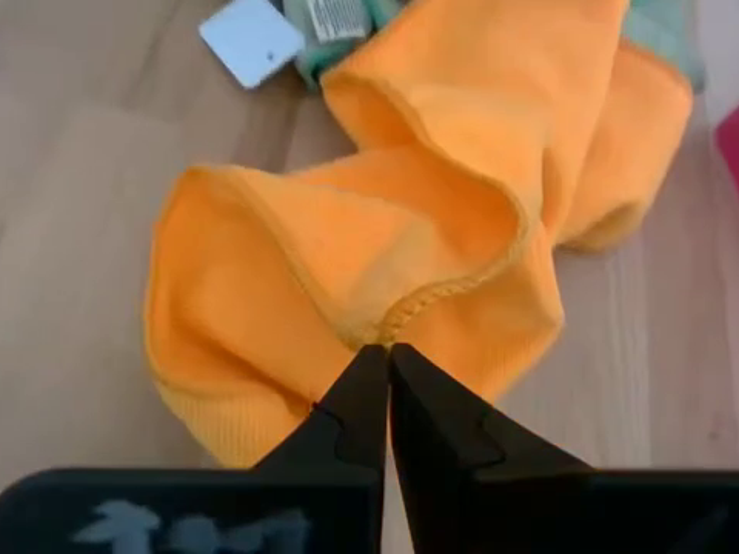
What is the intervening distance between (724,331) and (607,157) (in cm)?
11.4

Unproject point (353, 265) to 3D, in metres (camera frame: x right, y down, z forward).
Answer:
(-0.005, -0.003, 0.144)

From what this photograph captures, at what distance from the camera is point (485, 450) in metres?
0.063

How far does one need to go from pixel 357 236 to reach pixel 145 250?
9.4cm

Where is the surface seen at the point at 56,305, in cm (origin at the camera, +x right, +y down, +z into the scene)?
(-11.5, 1.0, 17.5)

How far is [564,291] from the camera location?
0.240 meters

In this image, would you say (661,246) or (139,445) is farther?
(661,246)

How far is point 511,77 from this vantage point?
0.694 ft

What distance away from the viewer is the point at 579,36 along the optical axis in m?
0.228

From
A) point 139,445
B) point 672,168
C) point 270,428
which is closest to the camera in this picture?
point 270,428

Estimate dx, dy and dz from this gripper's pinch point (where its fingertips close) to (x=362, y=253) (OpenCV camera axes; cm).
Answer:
(-0.5, -2.6, 3.7)

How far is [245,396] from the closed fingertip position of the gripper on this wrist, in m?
0.060

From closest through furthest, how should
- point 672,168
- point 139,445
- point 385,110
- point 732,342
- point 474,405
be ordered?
point 474,405
point 139,445
point 385,110
point 732,342
point 672,168

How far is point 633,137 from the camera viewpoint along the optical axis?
0.750ft

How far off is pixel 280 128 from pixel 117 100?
0.071 metres

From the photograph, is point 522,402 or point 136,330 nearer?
point 136,330

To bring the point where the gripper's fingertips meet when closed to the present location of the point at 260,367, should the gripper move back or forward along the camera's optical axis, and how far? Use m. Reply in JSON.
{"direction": "forward", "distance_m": 0.043}

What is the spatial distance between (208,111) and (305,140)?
0.045 meters

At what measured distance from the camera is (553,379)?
0.222 meters

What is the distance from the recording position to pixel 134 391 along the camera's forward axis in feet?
0.566

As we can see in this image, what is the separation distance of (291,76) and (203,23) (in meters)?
0.049

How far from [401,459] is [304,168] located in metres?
0.159

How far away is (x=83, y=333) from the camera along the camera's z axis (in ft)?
0.571

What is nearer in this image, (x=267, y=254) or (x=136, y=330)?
(x=267, y=254)

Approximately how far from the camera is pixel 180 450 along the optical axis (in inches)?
6.72

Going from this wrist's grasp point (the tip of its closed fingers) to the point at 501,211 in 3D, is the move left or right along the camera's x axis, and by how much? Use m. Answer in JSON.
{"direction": "right", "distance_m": 0.039}

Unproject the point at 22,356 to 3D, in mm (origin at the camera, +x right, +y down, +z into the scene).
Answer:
(-122, 28, 166)
